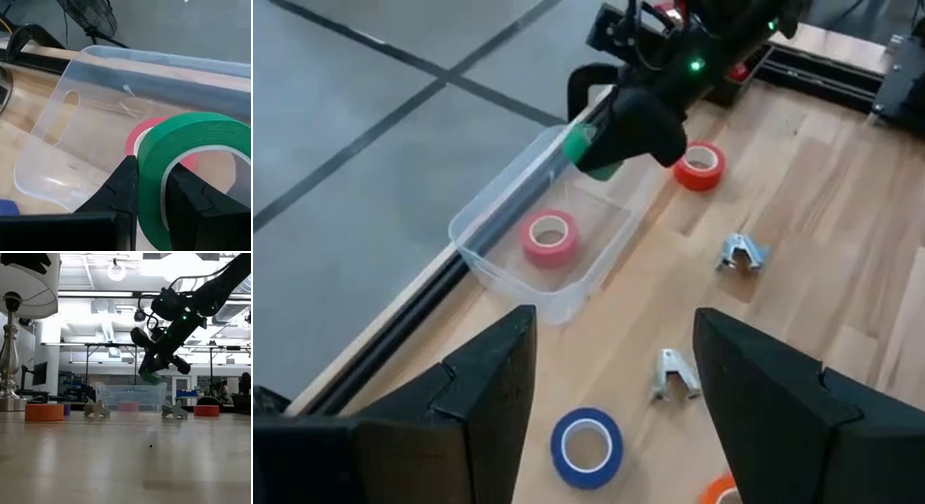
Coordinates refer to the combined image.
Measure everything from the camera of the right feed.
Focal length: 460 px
Comparing pixel 412,311 and pixel 649,84, the more distant object is pixel 412,311.
The picture puts pixel 749,240 at a depth of 502mm.
Between the pink tape roll at 552,234 and pixel 649,84, the distance is 201mm.
From where the picture was taken, the pink tape roll at 552,234 is about 512mm away.
From the lens, pixel 907,354 is about 447mm away.
From the lens, pixel 376,273 is about 1513mm away.
From the camera's viewpoint, the closer of pixel 526,378 and pixel 359,330 is pixel 526,378.
